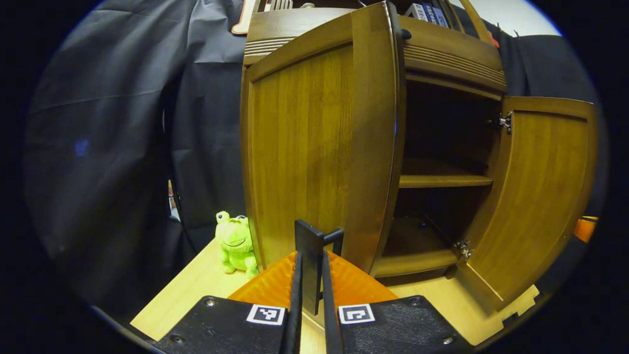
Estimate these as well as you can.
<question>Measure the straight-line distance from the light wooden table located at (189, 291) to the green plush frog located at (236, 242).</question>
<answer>9.2 inches</answer>
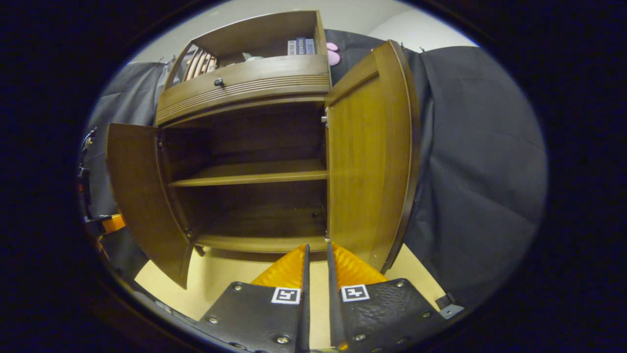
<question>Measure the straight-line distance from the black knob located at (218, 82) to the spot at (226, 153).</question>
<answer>13.2 inches</answer>
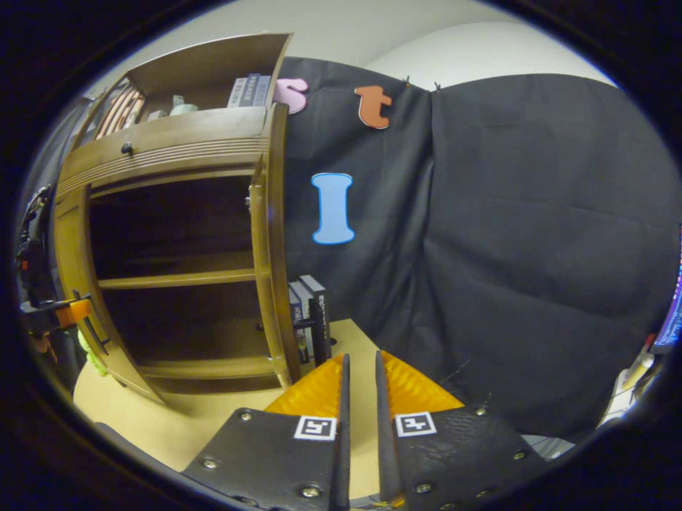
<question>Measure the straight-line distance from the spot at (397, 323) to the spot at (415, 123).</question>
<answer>37.4 inches</answer>
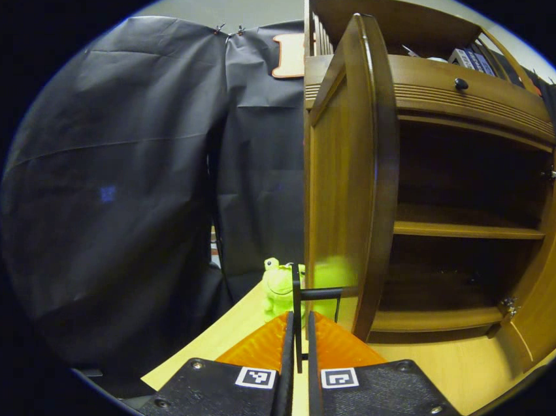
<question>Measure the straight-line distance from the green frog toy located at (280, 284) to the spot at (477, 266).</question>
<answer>26.7 inches</answer>
